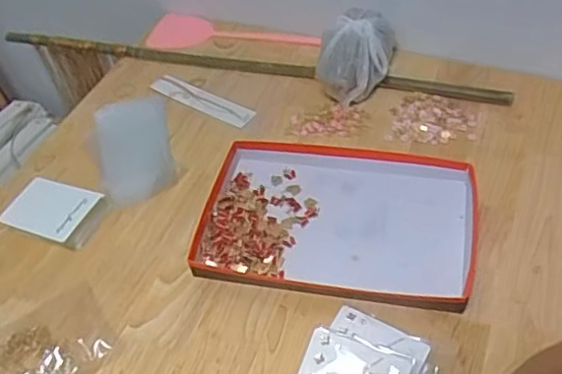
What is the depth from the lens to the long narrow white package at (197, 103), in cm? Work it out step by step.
Opposite edges: (155, 81), (250, 122)
True size across the view ≈ 16.3 cm
Apparent size = √((250 - 155)² + (122 - 81)²) = 103 px
Focal length ≈ 600 px
Depth = focal length × true size / apparent size = 600 × 16.3 / 103 = 95.0 cm
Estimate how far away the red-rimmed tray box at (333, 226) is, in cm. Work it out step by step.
Opposite edges: (202, 209), (476, 244)
True size across the view ≈ 35.2 cm
Apparent size = √((476 - 202)² + (244 - 209)²) = 276 px
Depth = focal length × true size / apparent size = 600 × 35.2 / 276 = 76.5 cm
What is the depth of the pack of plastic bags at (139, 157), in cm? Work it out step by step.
Opposite edges: (123, 99), (141, 201)
True size across the view ≈ 15.2 cm
Apparent size = √((141 - 123)² + (201 - 99)²) = 104 px
Depth = focal length × true size / apparent size = 600 × 15.2 / 104 = 87.7 cm
